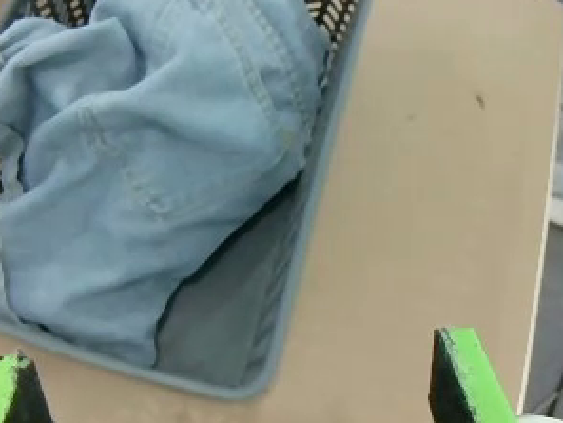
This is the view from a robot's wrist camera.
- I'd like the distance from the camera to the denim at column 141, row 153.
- 38.9 cm.
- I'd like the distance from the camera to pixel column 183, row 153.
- 39.5 cm.
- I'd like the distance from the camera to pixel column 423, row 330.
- 49.2 cm.
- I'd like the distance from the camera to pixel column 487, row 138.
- 54.5 cm.
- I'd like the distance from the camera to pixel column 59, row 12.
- 47.5 cm.
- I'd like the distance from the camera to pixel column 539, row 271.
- 51.3 cm.
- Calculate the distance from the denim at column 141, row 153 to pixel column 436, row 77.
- Around 27.9 cm.
